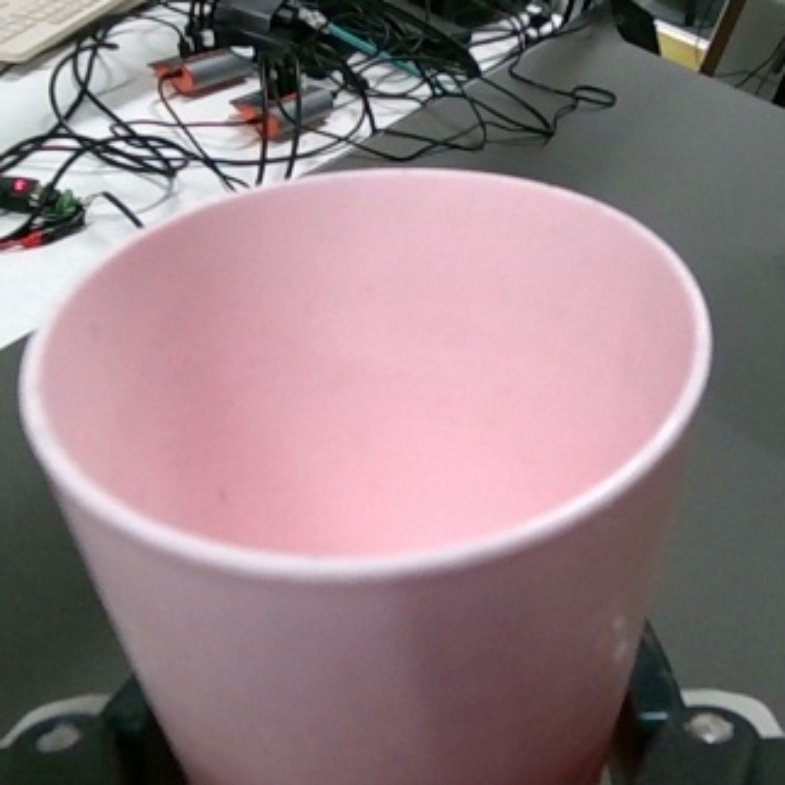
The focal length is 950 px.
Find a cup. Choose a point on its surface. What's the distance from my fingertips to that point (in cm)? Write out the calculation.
Where the fingertips would meet: at (415, 680), depth ~ 16.4 cm
Cup: at (370, 460), depth ~ 14.7 cm
Forward = object depth - fingertip depth = 14.7 - 16.4 = -1.7 cm
Right of the fingertips ~ -0.6 cm
Down from the fingertips ~ -4.1 cm
Total distance = sqrt(forward**2 + right**2 + down**2) = sqrt((-1.7)**2 + (-0.6)**2 + (-4.1)**2) = 4.5 cm
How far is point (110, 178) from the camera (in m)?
0.812
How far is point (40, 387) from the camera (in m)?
0.086
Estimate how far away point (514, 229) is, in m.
0.131
